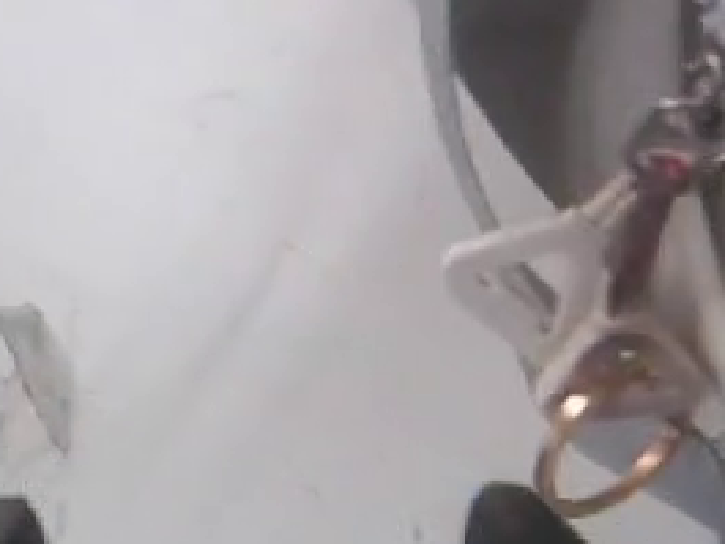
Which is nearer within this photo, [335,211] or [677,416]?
[677,416]

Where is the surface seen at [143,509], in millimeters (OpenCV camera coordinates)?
(-50, 54, 304)

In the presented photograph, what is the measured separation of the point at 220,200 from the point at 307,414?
0.051 m

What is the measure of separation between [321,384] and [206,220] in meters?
0.046

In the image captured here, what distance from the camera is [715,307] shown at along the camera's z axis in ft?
0.586

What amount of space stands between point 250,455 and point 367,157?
0.230 ft

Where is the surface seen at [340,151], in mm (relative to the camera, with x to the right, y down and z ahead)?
(-5, -26, 290)

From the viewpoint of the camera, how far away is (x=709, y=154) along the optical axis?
0.166m

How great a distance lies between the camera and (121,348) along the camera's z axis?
307 millimetres

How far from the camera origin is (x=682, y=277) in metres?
0.181

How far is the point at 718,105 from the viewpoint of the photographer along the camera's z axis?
0.161 m

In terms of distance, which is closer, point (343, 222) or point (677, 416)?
point (677, 416)

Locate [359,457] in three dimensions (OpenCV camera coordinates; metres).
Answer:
(-0.001, 0.039, 0.286)

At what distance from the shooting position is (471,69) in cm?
21.1

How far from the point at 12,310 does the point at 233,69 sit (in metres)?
0.080

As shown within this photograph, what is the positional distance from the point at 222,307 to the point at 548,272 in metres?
0.121

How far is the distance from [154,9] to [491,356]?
4.36 inches

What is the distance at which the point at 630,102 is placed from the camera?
18.8 centimetres

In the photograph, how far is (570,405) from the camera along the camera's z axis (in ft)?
0.638

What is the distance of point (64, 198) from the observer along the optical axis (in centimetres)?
31.3
